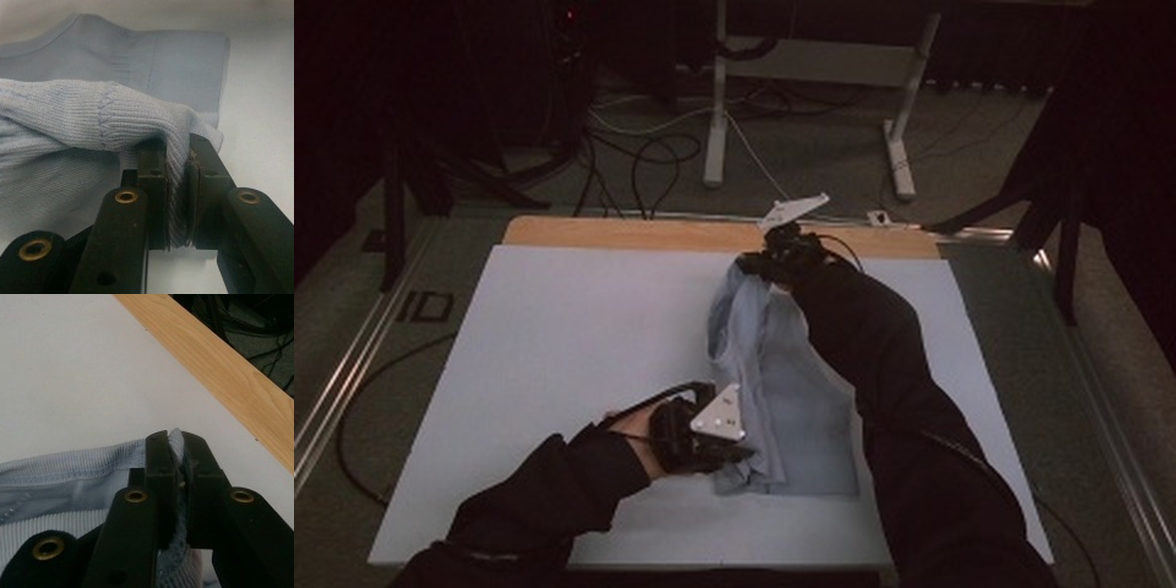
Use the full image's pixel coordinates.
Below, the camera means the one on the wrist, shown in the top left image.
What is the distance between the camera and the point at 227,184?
79 millimetres

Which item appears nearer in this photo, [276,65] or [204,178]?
[204,178]

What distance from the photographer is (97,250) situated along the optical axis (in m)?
0.055

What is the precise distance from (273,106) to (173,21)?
0.119 meters

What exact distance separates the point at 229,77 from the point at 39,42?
16.8 centimetres

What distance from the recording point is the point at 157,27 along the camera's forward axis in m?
0.243

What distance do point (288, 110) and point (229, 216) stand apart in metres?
0.162

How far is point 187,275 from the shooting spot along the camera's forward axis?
0.537ft

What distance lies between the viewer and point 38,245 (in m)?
0.061

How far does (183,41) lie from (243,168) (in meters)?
0.118

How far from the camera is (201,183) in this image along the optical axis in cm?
7.9

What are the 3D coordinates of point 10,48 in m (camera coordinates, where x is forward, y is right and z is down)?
(0.236, -0.122, -0.088)

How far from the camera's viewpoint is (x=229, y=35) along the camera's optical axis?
23.2 cm

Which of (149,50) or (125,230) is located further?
(149,50)

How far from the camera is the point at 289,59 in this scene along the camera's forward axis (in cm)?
21.7

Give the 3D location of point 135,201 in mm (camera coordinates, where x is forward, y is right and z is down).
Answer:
(71, -3, 14)

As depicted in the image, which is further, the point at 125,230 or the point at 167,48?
the point at 167,48
